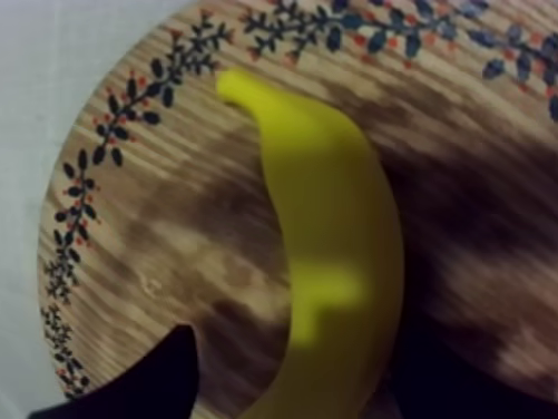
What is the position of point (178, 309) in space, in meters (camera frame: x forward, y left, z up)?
(0.186, 0.045, -0.044)

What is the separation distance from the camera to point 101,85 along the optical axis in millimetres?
177

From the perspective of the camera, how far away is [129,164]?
18.0 cm

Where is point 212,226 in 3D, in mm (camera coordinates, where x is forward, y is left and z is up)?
(172, 27, -7)

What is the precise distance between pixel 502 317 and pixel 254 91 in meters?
0.121

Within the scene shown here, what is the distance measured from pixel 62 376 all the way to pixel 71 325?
4.2 cm

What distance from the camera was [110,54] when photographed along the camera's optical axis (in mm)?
179

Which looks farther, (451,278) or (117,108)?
(117,108)

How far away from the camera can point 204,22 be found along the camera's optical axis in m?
0.156

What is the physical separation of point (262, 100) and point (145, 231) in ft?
0.267

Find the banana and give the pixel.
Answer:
(330, 245)

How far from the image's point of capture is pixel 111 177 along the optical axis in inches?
7.27

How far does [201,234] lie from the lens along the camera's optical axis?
174 millimetres

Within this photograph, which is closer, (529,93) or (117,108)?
(529,93)

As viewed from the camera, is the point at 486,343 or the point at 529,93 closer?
the point at 529,93

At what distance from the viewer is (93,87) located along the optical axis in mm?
187

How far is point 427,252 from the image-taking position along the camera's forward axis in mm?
144

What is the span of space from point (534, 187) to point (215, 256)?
0.124 meters
